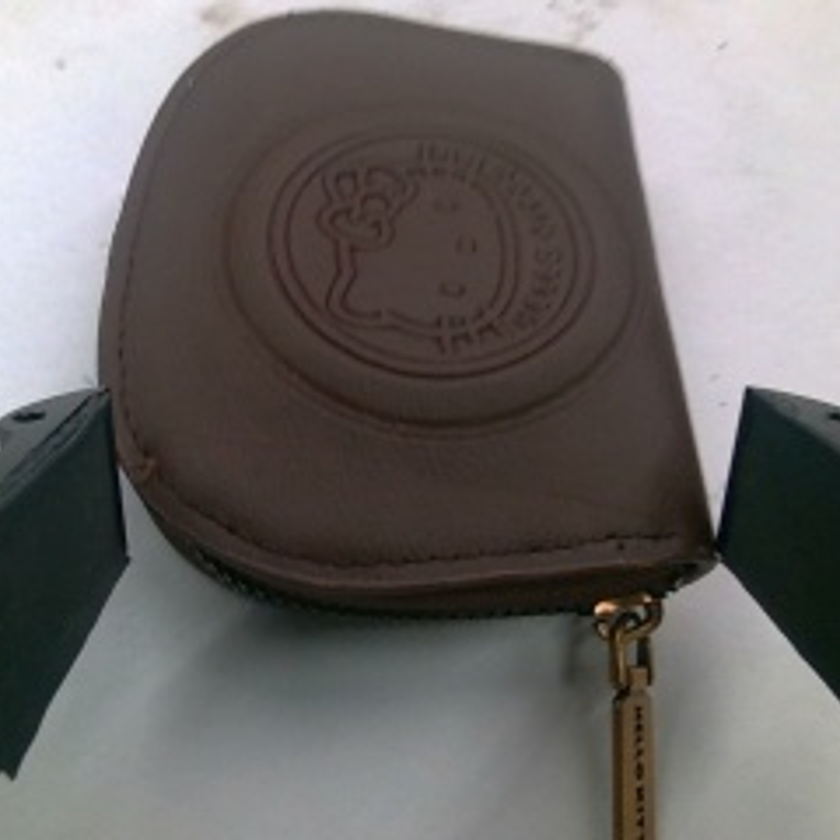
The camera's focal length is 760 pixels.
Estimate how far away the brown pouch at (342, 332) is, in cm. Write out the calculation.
Physical size ≈ 8.2 cm
Edge pixels: (107, 379), (653, 270)
Size in the image = √((653 − 107)² + (379 − 270)²) = 557 px
Distance from the camera = focal length × physical size ÷ size in the image = 760 × 8.2 ÷ 557 = 11.2 cm
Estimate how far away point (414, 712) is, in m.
0.11
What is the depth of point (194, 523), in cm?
9.4
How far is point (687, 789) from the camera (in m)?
0.11
